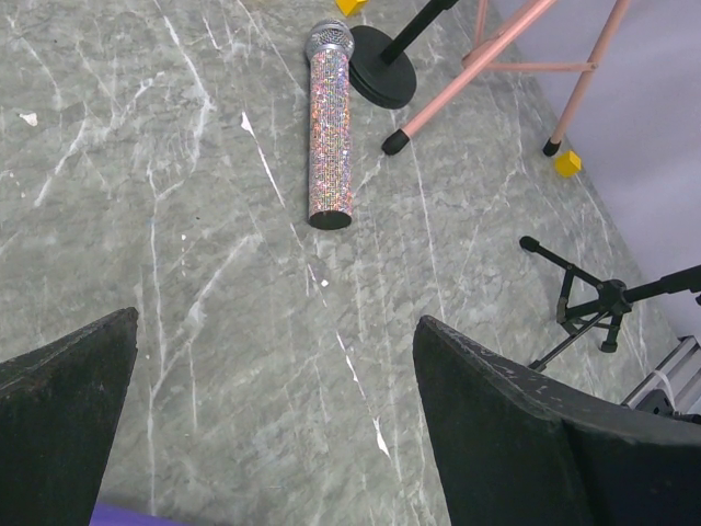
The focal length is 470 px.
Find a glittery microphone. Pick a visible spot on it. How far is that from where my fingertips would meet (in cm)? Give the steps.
Where the fingertips would meet: at (274, 321), depth ≈ 14.9 cm
Glittery microphone: at (328, 49), depth ≈ 47.3 cm
Forward = object depth - fingertip depth = 47.3 - 14.9 = 32.4 cm
Right of the fingertips ≈ 4.1 cm
Down from the fingertips ≈ -23.4 cm
Distance = √(forward² + right² + down²) = √(32.4² + 4.1² + (-23.4)²) = 40.2 cm
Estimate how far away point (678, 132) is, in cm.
68.6
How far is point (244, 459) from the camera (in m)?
0.327
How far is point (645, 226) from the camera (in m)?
0.742
